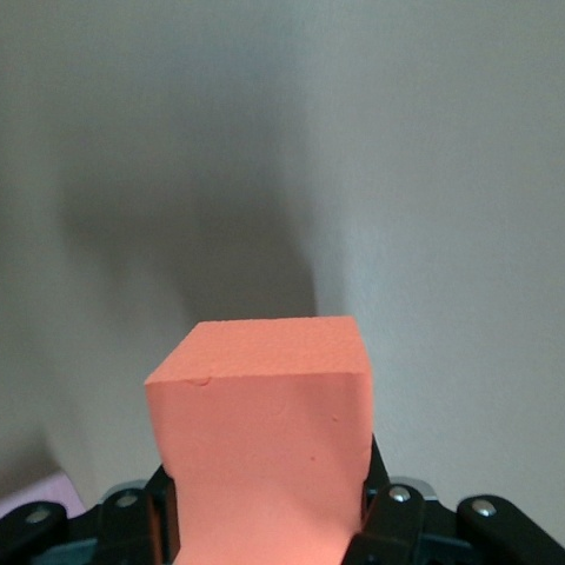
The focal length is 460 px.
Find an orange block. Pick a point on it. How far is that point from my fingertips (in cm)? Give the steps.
Where the fingertips would meet: pixel (277, 450), depth ≈ 16.4 cm
Orange block: pixel (261, 403), depth ≈ 12.0 cm
Forward = object depth - fingertip depth = 12.0 - 16.4 = -4.4 cm
Right of the fingertips ≈ -0.1 cm
Down from the fingertips ≈ -2.8 cm
Distance = sqrt(forward^2 + right^2 + down^2) = sqrt((-4.4)^2 + (-0.1)^2 + (-2.8)^2) = 5.2 cm
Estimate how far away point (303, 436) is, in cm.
12.2
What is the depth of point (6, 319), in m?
0.235
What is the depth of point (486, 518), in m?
0.102
